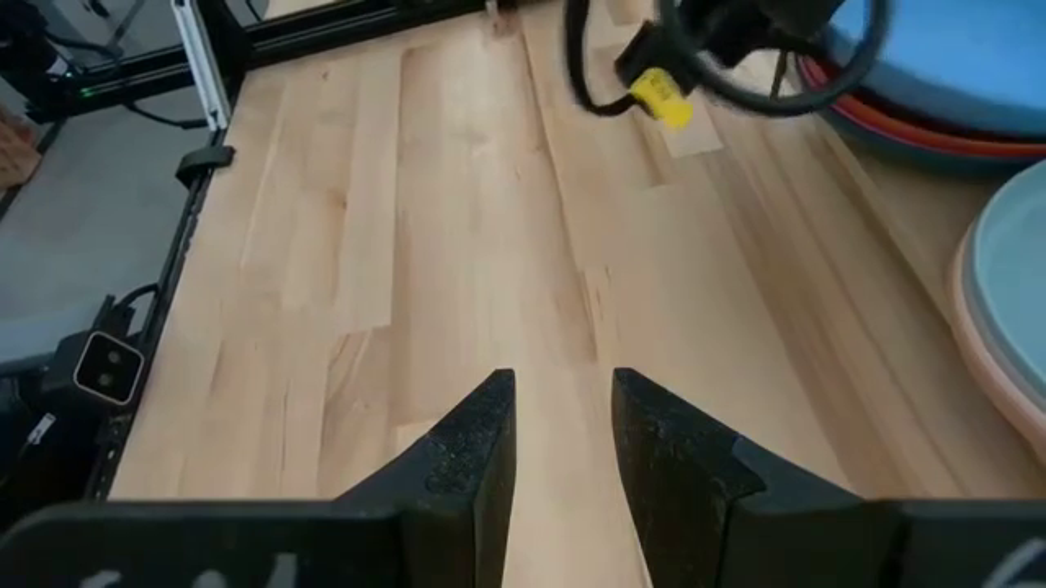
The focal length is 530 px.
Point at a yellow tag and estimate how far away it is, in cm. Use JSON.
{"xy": [656, 89], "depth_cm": 27.4}
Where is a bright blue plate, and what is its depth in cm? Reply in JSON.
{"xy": [960, 66], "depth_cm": 31.1}
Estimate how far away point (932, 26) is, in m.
0.341
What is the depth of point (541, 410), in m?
0.324
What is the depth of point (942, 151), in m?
0.287
